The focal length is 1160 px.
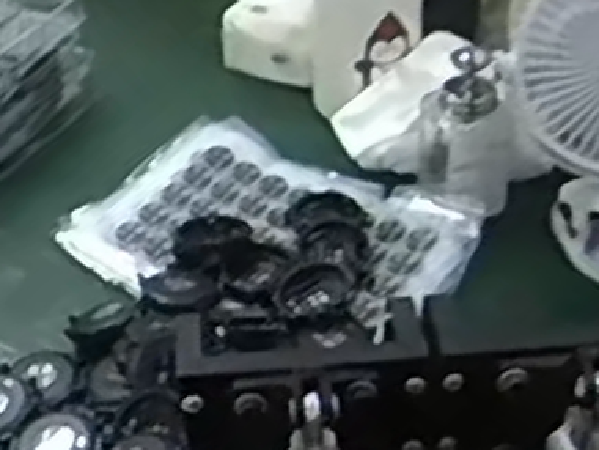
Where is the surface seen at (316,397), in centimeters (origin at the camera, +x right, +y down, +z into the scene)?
(0.6, 6.0, 40.2)

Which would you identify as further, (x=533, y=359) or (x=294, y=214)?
(x=294, y=214)

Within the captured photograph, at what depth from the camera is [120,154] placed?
3.106 ft

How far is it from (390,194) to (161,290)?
188mm

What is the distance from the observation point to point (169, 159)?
869 millimetres

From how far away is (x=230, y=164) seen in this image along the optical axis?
871 mm

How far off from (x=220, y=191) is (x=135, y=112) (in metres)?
0.160

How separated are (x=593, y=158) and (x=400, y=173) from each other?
0.145 metres

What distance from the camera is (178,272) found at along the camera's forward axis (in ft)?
2.538

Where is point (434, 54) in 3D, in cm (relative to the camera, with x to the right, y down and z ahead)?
(10.0, -12.7, 87.3)

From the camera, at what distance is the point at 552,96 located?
79.1cm

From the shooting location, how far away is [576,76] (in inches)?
31.07

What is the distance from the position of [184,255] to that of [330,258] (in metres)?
0.101

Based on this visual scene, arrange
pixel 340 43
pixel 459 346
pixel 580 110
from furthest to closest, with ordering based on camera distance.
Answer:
pixel 340 43 > pixel 580 110 > pixel 459 346

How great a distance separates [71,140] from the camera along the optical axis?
3.102ft

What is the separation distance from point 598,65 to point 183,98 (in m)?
0.356

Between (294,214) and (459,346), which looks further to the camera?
(294,214)

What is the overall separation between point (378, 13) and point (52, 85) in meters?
0.272

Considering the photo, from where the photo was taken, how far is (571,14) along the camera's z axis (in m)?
0.777

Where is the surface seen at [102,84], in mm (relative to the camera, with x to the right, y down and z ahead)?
(-164, -117, 968)

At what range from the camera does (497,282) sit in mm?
907

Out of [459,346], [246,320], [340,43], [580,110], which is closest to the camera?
[459,346]

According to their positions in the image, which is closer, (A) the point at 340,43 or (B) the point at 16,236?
(B) the point at 16,236
